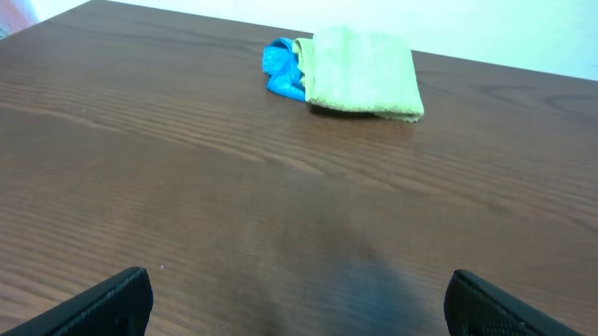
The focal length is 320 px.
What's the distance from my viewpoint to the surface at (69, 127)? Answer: The camera sees the surface at (69, 127) at a depth of 35.0cm.
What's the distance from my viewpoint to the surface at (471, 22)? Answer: The camera sees the surface at (471, 22) at a depth of 53.1cm.
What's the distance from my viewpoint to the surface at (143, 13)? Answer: The camera sees the surface at (143, 13) at a depth of 59.9cm.
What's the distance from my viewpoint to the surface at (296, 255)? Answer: The camera sees the surface at (296, 255) at a depth of 25.9cm.
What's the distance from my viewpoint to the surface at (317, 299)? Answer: The camera sees the surface at (317, 299) at a depth of 23.3cm.
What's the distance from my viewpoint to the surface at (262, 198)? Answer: The camera sees the surface at (262, 198) at a depth of 29.9cm.
